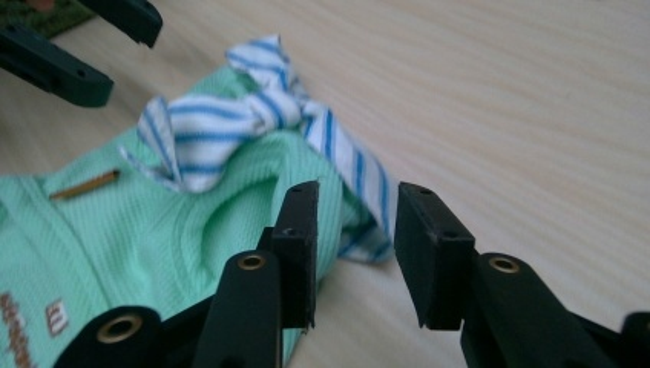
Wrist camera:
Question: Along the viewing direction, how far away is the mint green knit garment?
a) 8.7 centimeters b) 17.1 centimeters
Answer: b)

